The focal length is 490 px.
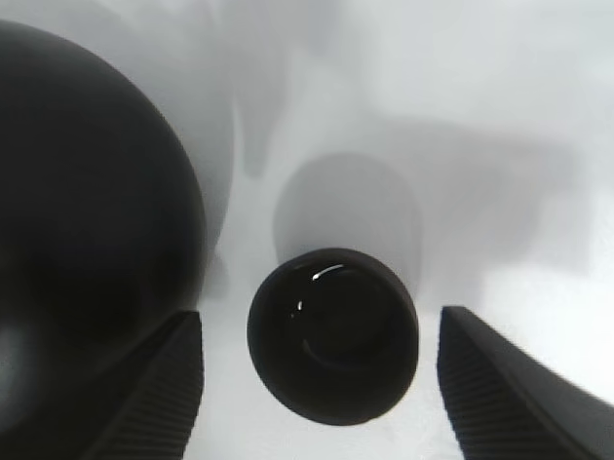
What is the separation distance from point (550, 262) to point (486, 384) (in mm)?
70

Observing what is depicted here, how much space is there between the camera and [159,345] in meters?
0.098

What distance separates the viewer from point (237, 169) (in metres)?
0.172

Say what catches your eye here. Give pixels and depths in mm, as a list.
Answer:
- teacup (332, 337): 160 mm

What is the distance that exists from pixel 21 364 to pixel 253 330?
0.060 metres

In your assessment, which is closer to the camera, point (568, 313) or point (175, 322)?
point (175, 322)

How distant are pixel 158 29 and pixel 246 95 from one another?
0.041m

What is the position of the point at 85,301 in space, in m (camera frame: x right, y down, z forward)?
(-0.051, 0.017, 0.115)

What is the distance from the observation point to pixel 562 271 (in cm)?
14.6

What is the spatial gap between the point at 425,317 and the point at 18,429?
119 millimetres

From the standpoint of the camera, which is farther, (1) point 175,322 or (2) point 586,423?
(1) point 175,322

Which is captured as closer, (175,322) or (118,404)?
(118,404)

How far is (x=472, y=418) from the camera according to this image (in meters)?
0.100

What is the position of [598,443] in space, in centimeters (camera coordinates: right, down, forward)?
(3.8, 2.8, 6.5)

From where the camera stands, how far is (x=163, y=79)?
17.5 cm

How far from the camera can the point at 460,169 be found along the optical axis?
0.492ft

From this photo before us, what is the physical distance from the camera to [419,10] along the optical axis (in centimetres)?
14.6

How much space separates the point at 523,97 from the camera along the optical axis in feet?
0.465
